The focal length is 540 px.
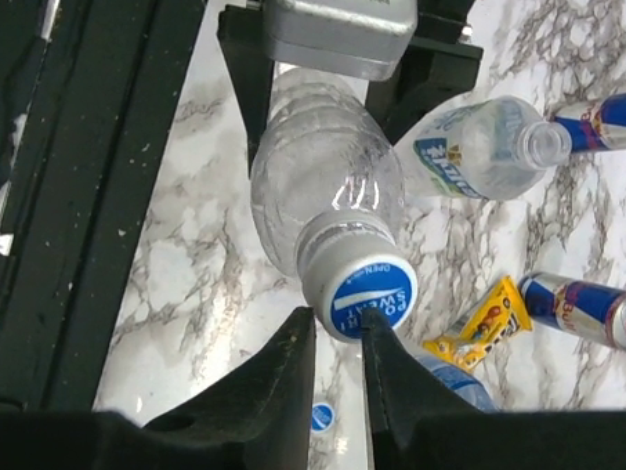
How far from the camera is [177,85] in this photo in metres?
0.455

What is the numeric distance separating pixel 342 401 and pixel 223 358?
0.400 feet

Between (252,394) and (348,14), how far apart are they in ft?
0.343

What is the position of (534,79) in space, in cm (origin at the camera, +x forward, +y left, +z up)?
(54.2, -22.8, 16.0)

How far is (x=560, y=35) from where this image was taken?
0.547 meters

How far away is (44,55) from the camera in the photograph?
42.3cm

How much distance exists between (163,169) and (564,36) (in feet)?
1.391

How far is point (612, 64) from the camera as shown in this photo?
0.568m

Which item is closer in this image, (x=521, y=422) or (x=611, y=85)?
(x=521, y=422)

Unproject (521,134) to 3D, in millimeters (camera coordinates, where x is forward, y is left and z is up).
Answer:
(336, -133, 64)

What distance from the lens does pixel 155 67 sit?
17.69 inches

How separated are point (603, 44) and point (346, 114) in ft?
1.582

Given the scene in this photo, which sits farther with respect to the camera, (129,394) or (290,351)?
(129,394)

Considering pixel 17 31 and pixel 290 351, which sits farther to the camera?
pixel 17 31

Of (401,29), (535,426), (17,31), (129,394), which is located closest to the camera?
(535,426)

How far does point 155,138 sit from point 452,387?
303mm

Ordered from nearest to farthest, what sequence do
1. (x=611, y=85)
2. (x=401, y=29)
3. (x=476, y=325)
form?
(x=401, y=29)
(x=476, y=325)
(x=611, y=85)

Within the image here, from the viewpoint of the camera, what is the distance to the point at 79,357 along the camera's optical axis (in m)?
0.454

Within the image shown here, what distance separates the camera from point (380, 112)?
10.48 inches

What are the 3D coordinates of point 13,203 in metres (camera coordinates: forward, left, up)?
(0.427, 0.225, 0.023)

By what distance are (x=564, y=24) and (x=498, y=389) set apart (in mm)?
391

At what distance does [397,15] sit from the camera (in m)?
0.148

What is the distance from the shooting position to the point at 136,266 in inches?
17.90
